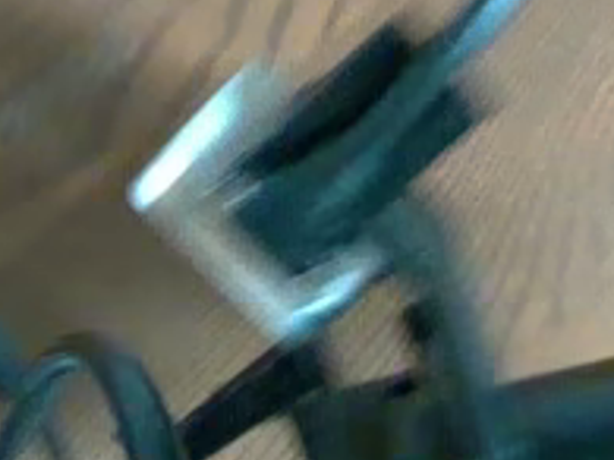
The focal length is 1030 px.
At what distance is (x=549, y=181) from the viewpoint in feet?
1.849

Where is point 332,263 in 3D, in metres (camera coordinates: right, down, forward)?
(0.003, 0.005, 0.158)

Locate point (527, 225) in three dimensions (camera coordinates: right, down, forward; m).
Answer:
(0.110, -0.002, 0.534)

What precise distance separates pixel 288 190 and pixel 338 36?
14.23 inches

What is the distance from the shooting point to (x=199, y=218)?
15.6 centimetres

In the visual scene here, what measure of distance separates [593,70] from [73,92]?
1.219 feet

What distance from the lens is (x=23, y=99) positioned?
0.371 meters

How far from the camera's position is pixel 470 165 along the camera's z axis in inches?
20.72

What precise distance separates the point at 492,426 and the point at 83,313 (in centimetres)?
21.0

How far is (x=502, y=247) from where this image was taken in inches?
20.19

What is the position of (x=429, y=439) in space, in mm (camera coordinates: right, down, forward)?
(20, 35, 174)

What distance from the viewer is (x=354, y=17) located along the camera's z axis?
0.519 meters

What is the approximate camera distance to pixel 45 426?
320mm

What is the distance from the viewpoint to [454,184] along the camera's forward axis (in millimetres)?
511

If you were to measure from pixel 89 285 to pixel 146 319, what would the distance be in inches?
0.97

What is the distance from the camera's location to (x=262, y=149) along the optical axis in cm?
15.1
